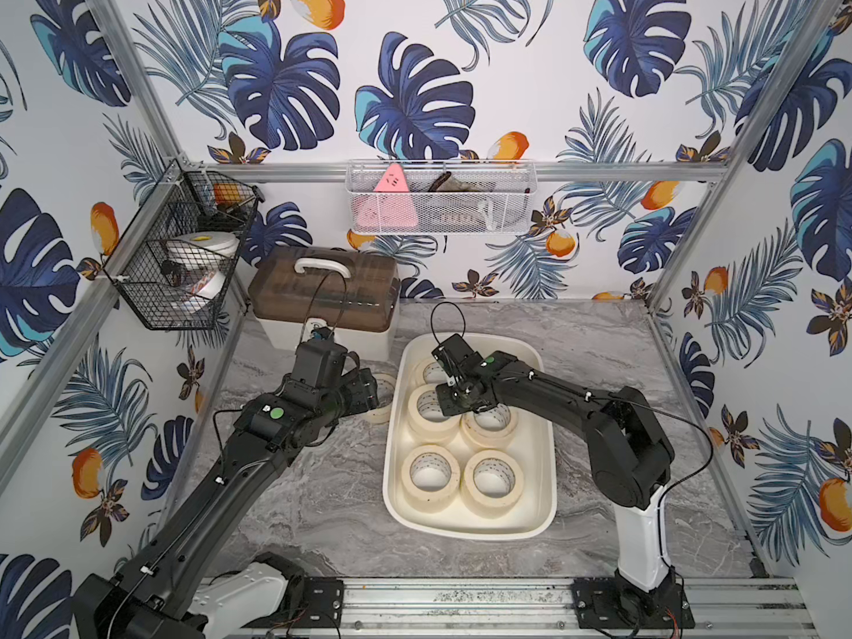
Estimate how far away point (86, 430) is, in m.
0.699
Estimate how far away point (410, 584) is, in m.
0.786
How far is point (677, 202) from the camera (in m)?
1.018
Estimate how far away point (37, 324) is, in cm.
60.9
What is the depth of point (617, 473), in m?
0.523
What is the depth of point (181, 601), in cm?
41.1
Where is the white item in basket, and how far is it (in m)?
(207, 257), 0.819 m
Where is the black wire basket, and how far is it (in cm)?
(176, 270), 95.8 cm
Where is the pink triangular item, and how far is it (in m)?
(391, 207), 0.886 m
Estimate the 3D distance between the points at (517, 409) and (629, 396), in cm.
16.3
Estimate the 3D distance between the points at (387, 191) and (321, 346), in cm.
47.8
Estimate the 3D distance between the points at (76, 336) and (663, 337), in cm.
132.0
